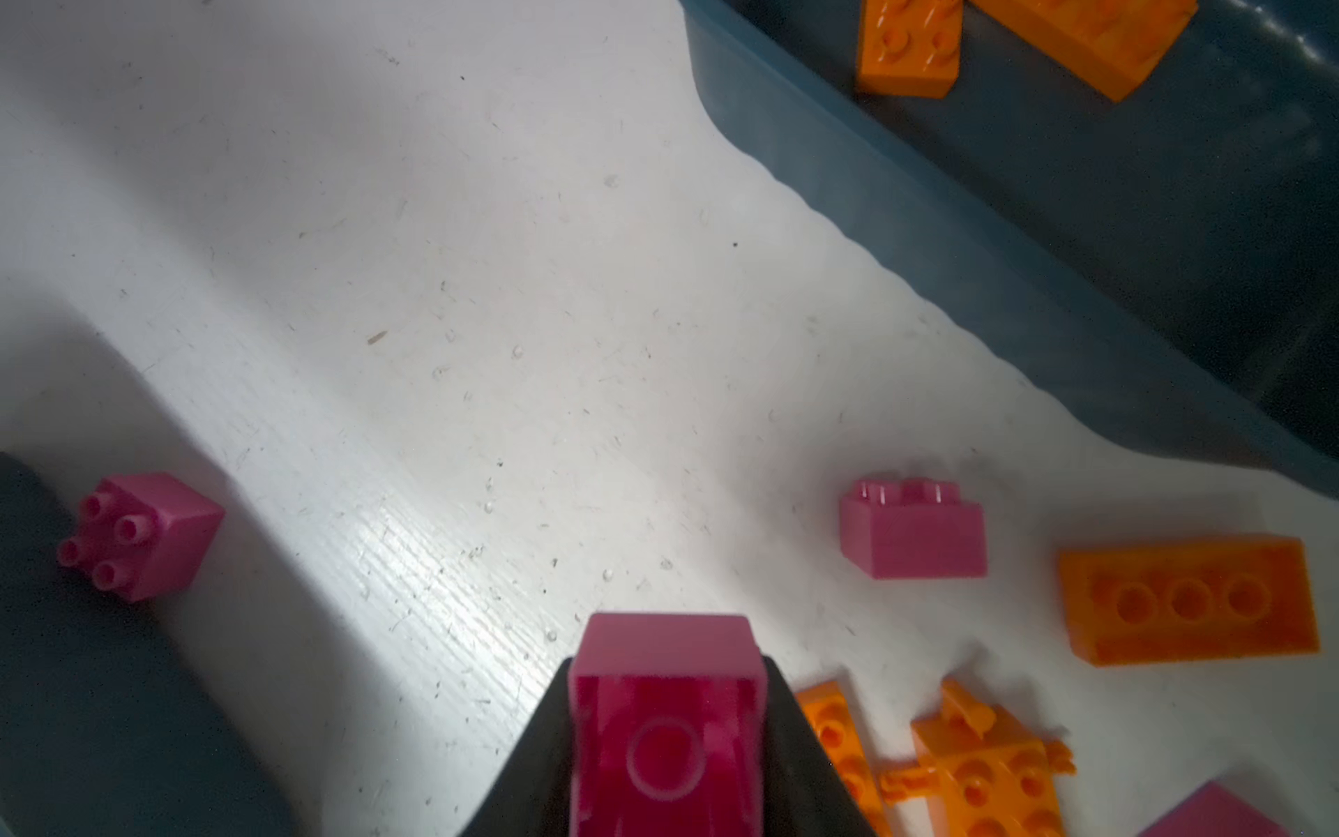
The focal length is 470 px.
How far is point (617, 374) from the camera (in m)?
0.174
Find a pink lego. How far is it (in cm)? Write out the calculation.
Pixel: (667, 678)
Opposite edges: (574, 725), (761, 725)
Apparent size = 761 - 574 = 187 px
Actual size: about 3.0 cm
Depth = focal length * actual size / apparent size = 470 * 3.0 / 187 = 7.5 cm
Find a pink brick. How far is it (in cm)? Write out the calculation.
Pixel: (913, 533)
Opposite edges: (912, 478), (914, 578)
Apparent size = sqrt((914 - 912)^2 + (578 - 478)^2) = 100 px
Actual size: about 2.7 cm
Depth = focal length * actual size / apparent size = 470 * 2.7 / 100 = 12.7 cm
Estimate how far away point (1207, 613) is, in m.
0.142
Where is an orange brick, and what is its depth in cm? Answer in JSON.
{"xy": [1197, 600], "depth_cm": 14.4}
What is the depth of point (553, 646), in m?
0.170
